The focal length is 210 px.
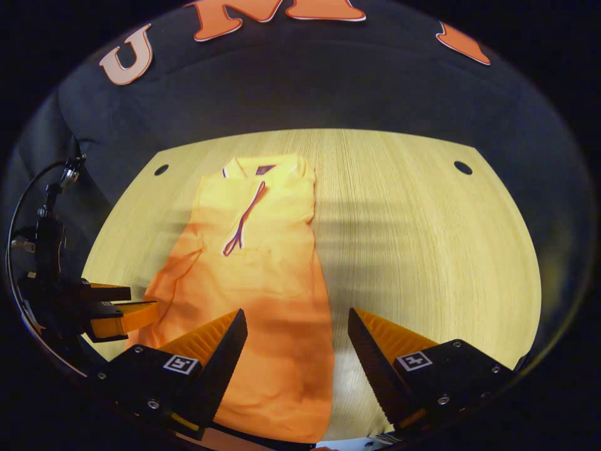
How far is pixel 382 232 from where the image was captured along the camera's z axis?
27.3 cm

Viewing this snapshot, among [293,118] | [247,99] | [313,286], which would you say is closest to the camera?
[313,286]

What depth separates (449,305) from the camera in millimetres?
189

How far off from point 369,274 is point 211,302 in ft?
0.682

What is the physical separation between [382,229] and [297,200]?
0.455ft

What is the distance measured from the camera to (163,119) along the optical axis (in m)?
0.439

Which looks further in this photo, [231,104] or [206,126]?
[206,126]

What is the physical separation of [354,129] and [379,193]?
273 millimetres

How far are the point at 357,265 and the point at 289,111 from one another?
1.451 feet

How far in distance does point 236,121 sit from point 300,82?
224mm

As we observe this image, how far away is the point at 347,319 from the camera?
205 mm

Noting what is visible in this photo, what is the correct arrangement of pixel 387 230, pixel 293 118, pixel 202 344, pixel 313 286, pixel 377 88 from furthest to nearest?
pixel 293 118 > pixel 377 88 > pixel 387 230 > pixel 313 286 > pixel 202 344

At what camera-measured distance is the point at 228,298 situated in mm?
228

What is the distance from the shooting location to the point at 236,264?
256 millimetres

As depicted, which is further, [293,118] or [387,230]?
[293,118]

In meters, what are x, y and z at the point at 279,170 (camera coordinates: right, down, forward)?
(-0.041, -0.125, 0.382)

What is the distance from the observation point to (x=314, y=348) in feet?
0.606

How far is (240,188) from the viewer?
35.6 centimetres

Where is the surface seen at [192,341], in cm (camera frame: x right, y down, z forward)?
(-6.2, 7.7, 8.6)

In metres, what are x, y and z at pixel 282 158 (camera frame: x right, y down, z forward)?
(-0.037, -0.162, 0.408)

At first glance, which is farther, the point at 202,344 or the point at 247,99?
the point at 247,99

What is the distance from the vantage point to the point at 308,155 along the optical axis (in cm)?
41.5

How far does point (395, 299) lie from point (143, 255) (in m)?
0.422
